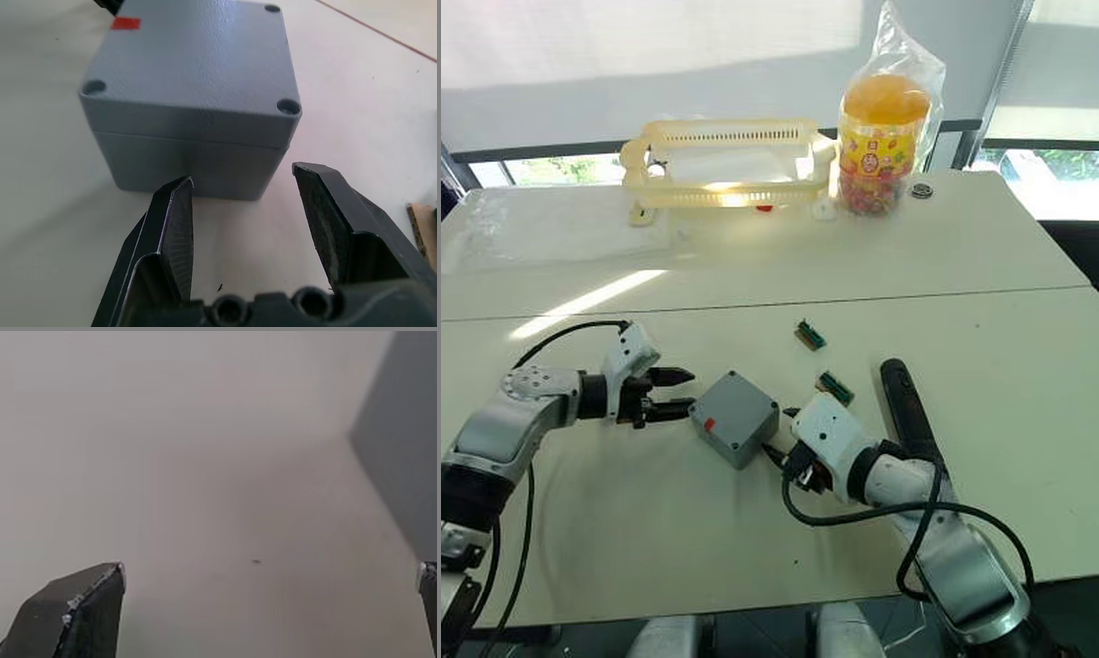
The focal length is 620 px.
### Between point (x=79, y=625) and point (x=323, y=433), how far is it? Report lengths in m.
0.082

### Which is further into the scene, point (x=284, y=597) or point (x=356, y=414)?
point (x=356, y=414)

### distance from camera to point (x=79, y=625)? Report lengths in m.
0.071

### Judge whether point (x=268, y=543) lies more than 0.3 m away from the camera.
No.

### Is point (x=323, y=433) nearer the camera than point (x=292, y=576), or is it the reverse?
point (x=292, y=576)

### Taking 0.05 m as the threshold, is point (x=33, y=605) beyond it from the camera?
Yes.

